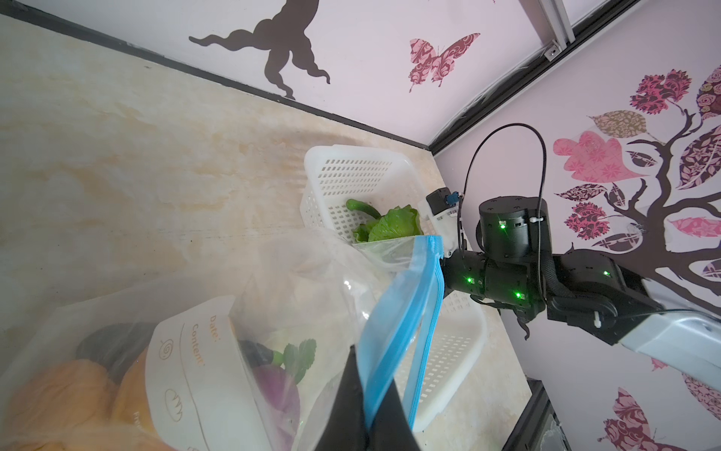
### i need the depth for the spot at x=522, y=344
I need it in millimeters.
Approx. 721 mm

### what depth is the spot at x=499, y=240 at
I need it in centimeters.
Approx. 29.2 cm

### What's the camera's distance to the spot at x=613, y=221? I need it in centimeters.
Approx. 58.8 cm

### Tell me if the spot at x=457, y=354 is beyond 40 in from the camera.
No

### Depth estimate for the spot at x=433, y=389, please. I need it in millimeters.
Approx. 317 mm

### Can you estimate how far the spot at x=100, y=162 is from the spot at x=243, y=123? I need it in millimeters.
Approx. 192 mm

